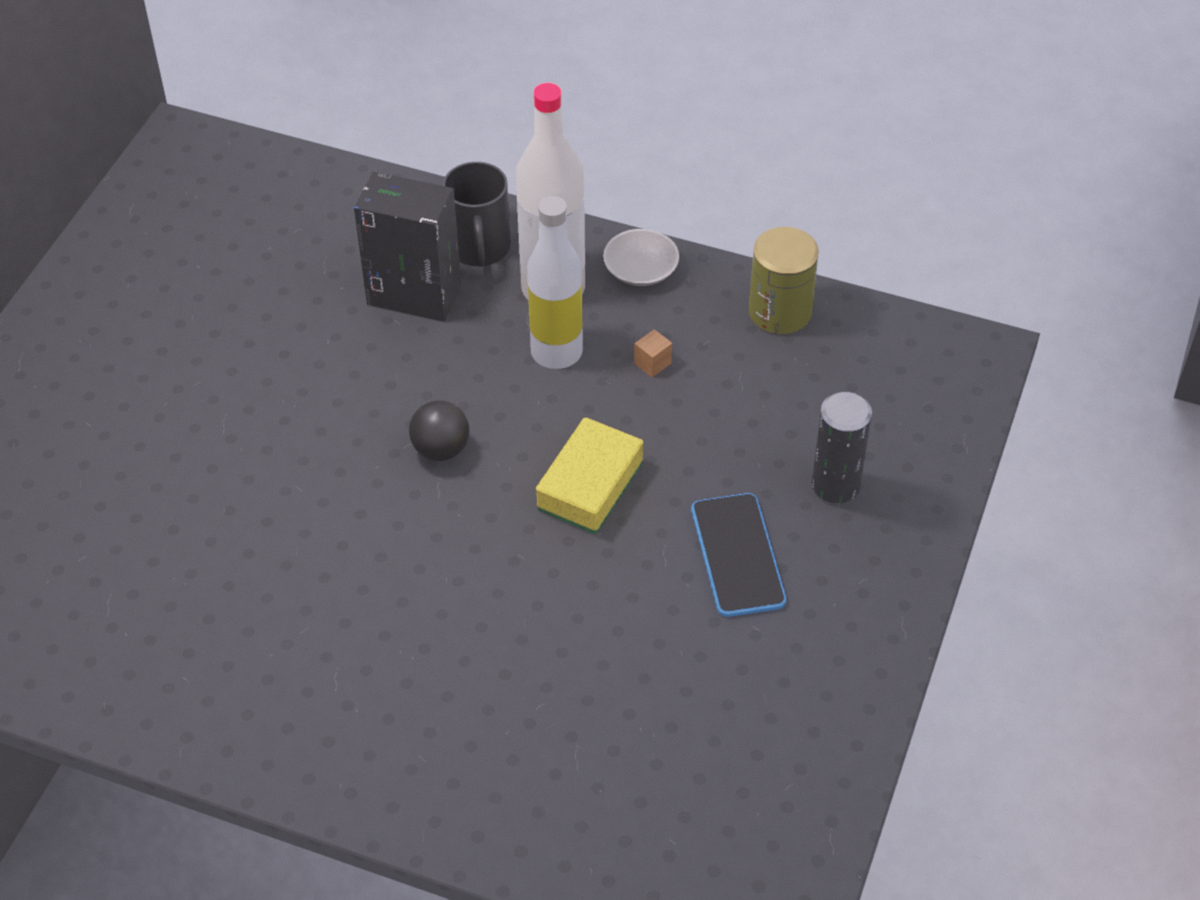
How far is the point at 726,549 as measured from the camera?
84.79 inches

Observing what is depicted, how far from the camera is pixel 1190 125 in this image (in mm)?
3705

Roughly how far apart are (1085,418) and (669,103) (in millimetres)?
1005

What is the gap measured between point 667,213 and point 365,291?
1281 mm

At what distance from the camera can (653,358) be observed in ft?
7.520

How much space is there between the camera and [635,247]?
2.437m

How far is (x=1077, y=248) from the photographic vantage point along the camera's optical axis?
350.9cm

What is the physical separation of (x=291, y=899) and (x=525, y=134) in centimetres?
154.8

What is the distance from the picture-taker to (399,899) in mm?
2742

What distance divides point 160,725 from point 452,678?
296 millimetres

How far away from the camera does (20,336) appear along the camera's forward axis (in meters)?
2.359

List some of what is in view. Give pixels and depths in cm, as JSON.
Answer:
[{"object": "can", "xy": [841, 447], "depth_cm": 212.0}, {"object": "sponge", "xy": [589, 475], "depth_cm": 217.7}]

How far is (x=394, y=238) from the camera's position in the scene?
2.283 metres

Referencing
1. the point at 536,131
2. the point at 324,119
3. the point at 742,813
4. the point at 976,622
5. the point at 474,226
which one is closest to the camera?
the point at 742,813

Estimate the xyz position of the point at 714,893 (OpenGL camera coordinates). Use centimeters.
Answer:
(10.8, -42.0, -191.2)

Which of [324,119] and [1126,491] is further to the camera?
[324,119]

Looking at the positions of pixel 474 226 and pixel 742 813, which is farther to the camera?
pixel 474 226

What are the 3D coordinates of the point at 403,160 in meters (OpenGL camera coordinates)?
(-0.355, 0.523, -3.653)
